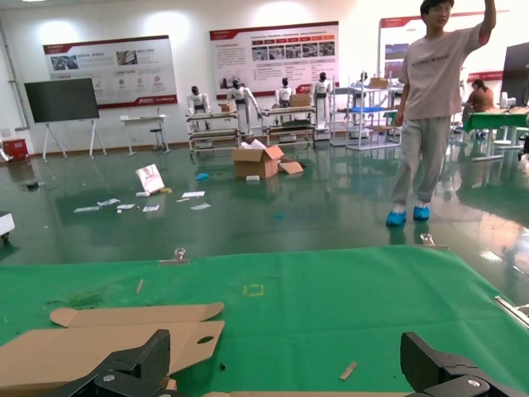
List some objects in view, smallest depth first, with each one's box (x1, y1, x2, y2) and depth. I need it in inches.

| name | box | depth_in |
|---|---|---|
| open cardboard box | [0, 303, 224, 397] | 16.9 |
| small cardboard scrap | [136, 164, 164, 194] | 157.8 |
| black display screen | [25, 79, 99, 123] | 252.9 |
| red box | [2, 139, 28, 160] | 255.5 |
| wall poster board | [379, 11, 517, 81] | 258.8 |
| wall poster board | [44, 36, 178, 108] | 261.6 |
| wall poster board | [210, 22, 339, 99] | 268.0 |
| white desk | [120, 114, 171, 157] | 272.5 |
| white humanoid robot | [187, 86, 212, 131] | 274.3 |
| white humanoid robot | [226, 79, 261, 135] | 274.4 |
| white humanoid robot | [311, 72, 333, 132] | 274.9 |
| white humanoid robot | [275, 77, 296, 123] | 275.4 |

